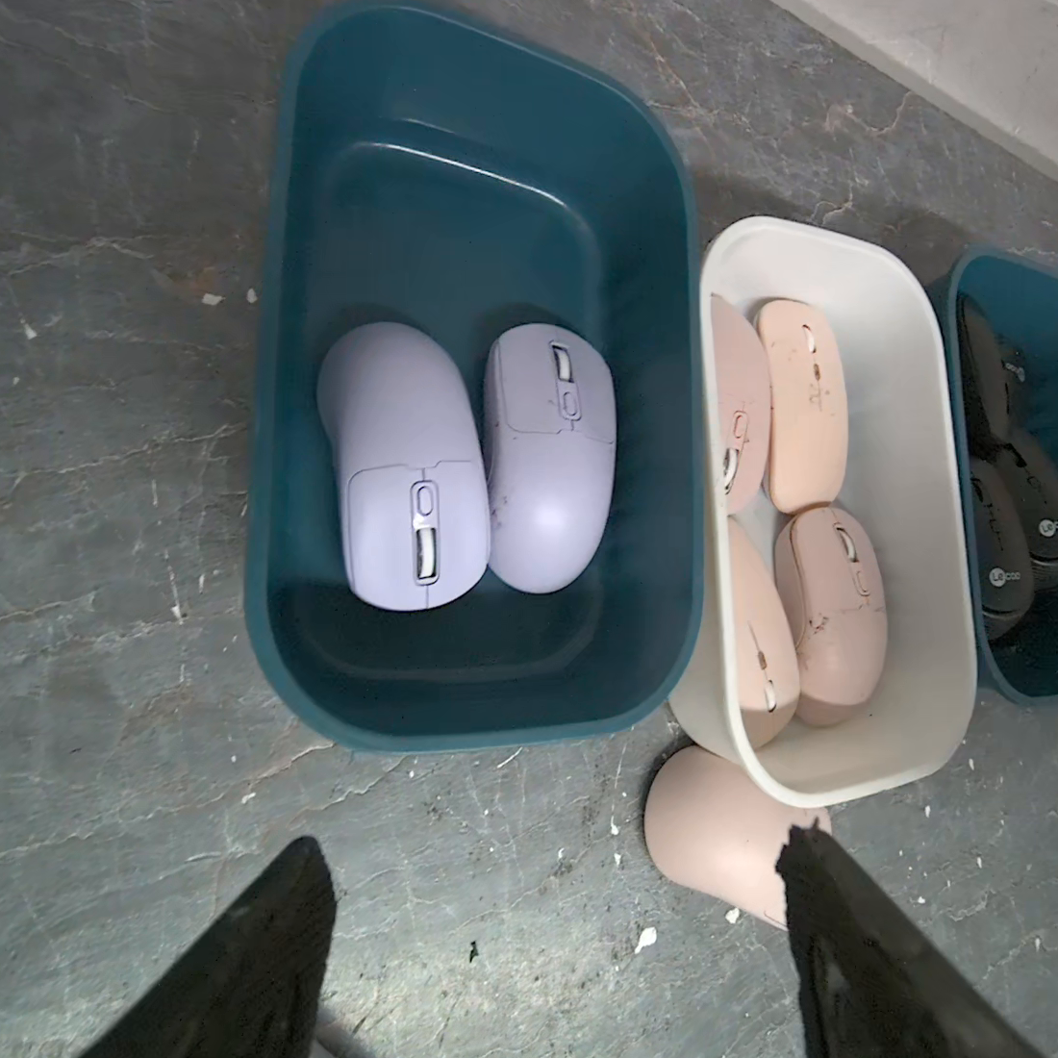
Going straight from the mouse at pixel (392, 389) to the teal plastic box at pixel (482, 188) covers 12 centimeters.
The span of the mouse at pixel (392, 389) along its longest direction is 11 centimeters.
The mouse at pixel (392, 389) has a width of 5 centimeters.
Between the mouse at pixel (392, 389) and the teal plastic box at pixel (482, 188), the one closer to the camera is the mouse.
